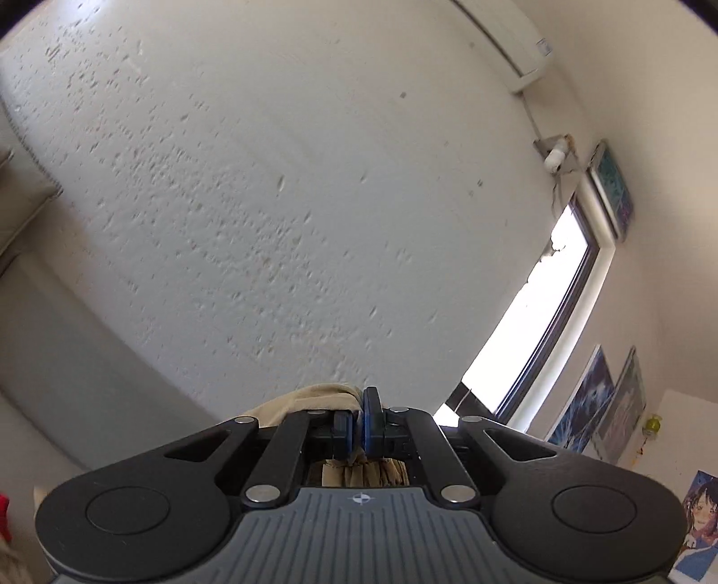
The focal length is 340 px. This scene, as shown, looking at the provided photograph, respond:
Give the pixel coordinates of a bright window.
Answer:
[533,323]

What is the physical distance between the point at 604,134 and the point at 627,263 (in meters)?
0.792

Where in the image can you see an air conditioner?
[506,33]

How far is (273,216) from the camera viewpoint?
0.836 metres

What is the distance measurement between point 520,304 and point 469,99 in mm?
846

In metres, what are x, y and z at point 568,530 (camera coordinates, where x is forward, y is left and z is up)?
(0.043, -0.038, -0.040)

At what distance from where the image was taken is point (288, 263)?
2.836ft

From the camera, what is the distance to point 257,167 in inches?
31.66

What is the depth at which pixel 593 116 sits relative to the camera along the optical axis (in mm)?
1290

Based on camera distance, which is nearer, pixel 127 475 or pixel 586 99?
pixel 127 475

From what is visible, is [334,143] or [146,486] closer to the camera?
[146,486]

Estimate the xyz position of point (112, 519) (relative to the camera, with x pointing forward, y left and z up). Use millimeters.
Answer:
(41, 48, -39)

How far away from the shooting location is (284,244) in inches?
33.69

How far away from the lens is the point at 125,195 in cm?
67.5

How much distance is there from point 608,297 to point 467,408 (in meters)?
1.084

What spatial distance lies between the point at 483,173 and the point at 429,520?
4.039 ft

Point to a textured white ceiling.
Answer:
(278, 188)

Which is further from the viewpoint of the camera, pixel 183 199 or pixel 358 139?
pixel 358 139

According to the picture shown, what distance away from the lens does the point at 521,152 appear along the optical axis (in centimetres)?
113.7

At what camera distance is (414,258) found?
3.280 feet
